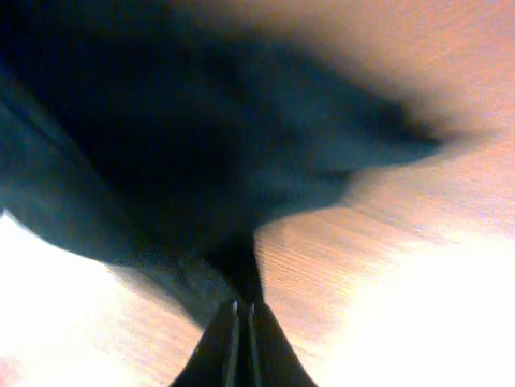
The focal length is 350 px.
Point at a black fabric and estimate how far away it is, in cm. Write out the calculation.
Pixel: (151, 134)
Edges: (85, 256), (194, 24)
Size in pixels = √((194 − 85)² + (256 − 24)²) = 256 px
Real size ≈ 15.1 cm
Distance from the camera = focal length × real size / size in pixels = 350 × 15.1 / 256 = 20.6 cm
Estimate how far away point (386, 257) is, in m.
0.177
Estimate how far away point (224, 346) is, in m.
0.067
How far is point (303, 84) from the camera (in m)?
0.168
